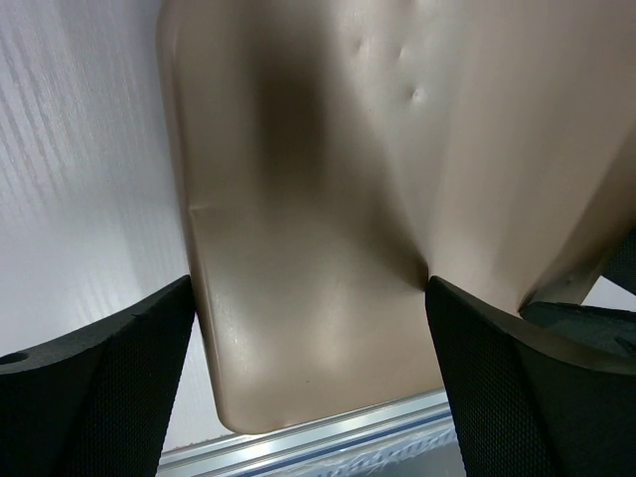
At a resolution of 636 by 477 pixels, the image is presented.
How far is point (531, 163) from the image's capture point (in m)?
0.15

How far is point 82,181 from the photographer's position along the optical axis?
15.1cm

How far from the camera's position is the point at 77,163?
146 millimetres

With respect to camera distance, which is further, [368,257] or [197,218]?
[368,257]

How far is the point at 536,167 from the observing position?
14.9 centimetres

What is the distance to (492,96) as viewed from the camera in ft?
0.41

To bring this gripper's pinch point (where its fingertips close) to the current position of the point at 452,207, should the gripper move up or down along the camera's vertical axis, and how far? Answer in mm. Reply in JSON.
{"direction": "up", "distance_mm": 31}

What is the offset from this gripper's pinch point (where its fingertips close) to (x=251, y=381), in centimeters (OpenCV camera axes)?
(-2.5, 4.1, 1.4)

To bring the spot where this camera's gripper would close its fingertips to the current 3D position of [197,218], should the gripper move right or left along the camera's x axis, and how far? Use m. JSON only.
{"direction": "left", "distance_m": 0.033}

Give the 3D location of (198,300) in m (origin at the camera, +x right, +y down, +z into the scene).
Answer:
(-0.043, 0.021, 0.138)

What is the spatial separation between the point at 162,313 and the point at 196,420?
184 mm

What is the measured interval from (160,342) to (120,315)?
1.6cm

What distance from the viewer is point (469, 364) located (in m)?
0.11

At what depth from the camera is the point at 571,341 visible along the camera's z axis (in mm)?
89

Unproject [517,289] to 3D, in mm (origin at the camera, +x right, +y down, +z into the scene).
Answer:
(92, 23, 180)

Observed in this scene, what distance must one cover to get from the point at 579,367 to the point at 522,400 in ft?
0.07

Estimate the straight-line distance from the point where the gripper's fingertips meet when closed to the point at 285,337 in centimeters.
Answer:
2.3

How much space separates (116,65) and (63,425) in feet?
0.38

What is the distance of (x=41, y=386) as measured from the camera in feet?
0.21

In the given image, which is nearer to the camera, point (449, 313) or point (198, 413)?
point (449, 313)

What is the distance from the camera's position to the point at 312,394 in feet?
0.58

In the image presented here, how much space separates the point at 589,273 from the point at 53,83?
0.799ft

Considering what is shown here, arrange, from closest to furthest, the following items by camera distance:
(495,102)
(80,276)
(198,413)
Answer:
(495,102) < (80,276) < (198,413)

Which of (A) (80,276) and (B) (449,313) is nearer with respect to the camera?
(B) (449,313)

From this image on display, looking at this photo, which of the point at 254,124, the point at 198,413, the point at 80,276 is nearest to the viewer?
the point at 254,124

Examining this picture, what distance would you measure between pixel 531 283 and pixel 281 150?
5.41 inches

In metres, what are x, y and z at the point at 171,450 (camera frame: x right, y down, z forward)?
(-0.106, 0.150, 0.277)
